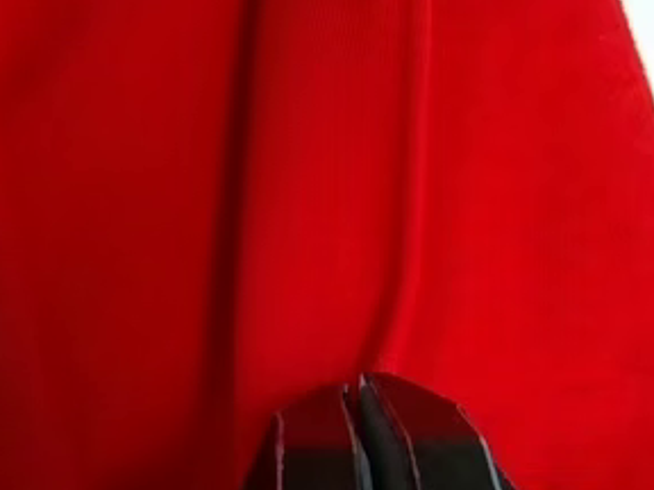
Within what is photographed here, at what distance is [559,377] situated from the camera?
102 millimetres

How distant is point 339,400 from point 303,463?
0.039 ft

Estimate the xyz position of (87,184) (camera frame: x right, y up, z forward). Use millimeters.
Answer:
(-29, 7, 109)

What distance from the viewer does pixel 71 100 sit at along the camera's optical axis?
0.113m

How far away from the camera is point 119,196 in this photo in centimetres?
10.9

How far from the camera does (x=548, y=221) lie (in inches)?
4.23

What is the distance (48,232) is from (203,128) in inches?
0.92

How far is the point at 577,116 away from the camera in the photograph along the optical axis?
0.369 ft

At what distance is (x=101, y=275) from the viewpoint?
10.4 cm

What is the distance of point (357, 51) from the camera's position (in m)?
0.112

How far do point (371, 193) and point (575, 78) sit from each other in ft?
0.101

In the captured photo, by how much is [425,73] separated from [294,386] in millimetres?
42

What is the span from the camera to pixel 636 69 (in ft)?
0.391

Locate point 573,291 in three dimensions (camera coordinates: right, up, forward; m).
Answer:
(0.029, -0.006, 0.105)

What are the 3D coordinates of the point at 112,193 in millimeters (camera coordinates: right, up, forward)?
(-26, 6, 109)

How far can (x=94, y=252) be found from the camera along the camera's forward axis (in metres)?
0.106

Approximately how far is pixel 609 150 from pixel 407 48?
2.8cm
